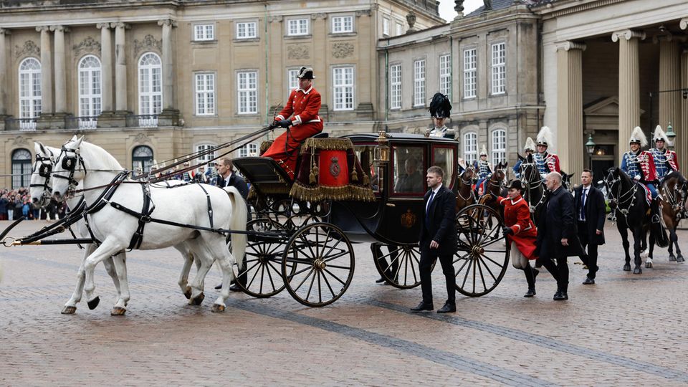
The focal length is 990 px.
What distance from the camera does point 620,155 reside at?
134ft

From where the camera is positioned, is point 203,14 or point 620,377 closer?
point 620,377

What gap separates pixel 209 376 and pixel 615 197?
1227 centimetres

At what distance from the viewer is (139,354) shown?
9.81m

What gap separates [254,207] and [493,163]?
3302 cm

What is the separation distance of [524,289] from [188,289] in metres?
5.28

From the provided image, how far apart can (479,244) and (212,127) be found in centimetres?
4725

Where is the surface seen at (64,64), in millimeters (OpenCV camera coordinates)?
(-17515, -8117, 62000)

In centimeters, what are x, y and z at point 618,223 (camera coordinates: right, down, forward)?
(525, 57, 1894)

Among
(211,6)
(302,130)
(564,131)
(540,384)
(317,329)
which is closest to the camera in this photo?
(540,384)

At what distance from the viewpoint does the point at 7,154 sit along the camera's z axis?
63.2 m

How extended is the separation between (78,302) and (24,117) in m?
53.8

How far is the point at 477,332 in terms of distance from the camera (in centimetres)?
1118

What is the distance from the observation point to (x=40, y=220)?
50.7 m

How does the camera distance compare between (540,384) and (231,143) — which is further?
(231,143)

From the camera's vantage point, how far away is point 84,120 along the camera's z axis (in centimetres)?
6219

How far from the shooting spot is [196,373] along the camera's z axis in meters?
8.85

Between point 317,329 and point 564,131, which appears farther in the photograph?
point 564,131

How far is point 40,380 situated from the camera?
8.56 meters

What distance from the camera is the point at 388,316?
12.5 meters

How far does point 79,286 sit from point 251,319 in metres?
2.33

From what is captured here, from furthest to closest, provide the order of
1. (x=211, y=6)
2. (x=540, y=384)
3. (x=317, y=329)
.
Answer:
(x=211, y=6) > (x=317, y=329) > (x=540, y=384)

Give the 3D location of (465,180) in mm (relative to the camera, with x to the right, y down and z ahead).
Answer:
(3193, -348, 25969)
